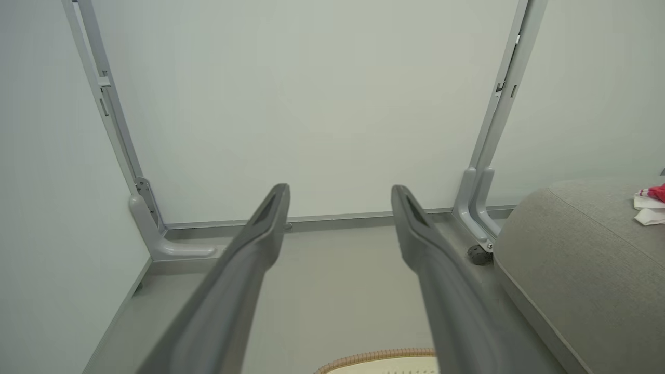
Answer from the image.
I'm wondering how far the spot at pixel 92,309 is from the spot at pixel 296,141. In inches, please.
20.1 inches.
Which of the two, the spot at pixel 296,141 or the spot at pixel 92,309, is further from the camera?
The spot at pixel 296,141.
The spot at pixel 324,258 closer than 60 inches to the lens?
Yes.
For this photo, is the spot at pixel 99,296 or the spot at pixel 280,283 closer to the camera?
The spot at pixel 99,296.
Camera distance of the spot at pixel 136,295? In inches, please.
23.5 inches.
